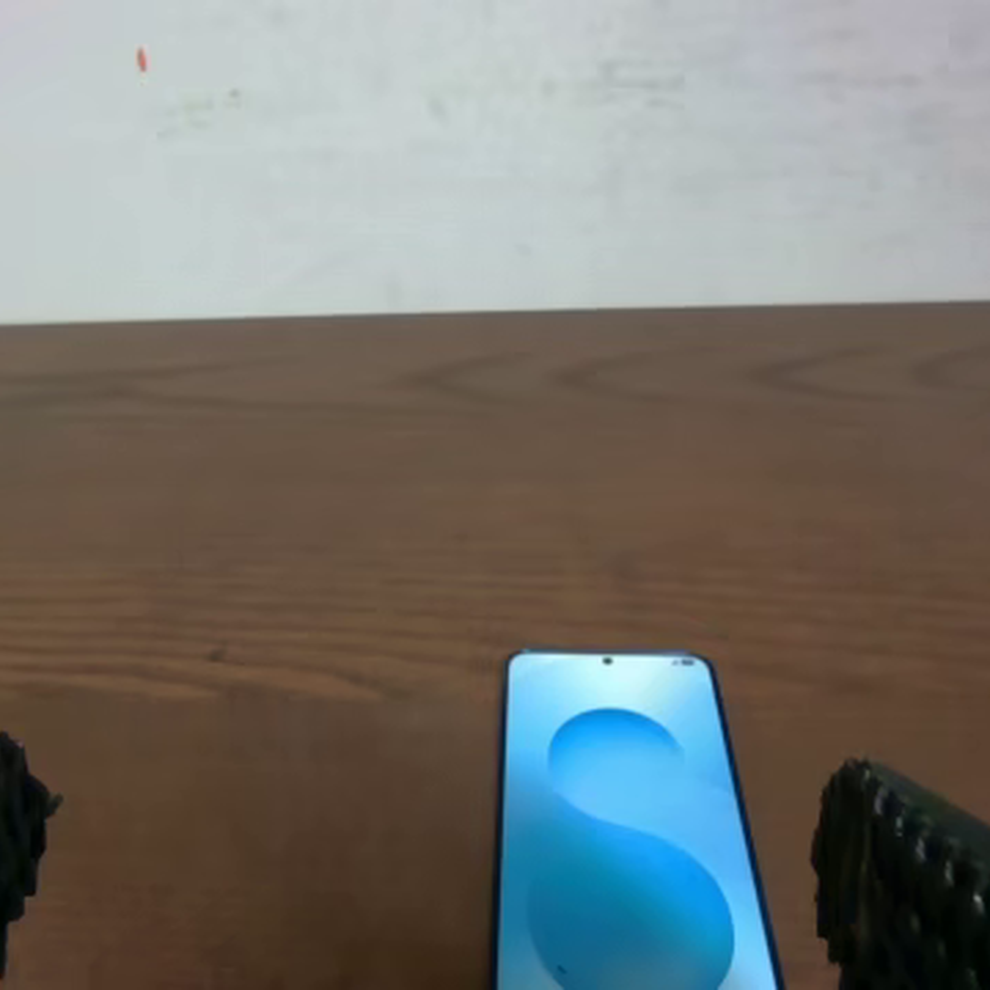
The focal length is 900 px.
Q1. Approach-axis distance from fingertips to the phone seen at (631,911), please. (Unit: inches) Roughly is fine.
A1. 4 in.

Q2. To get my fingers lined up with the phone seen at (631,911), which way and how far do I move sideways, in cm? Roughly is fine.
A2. 6 cm to the right.

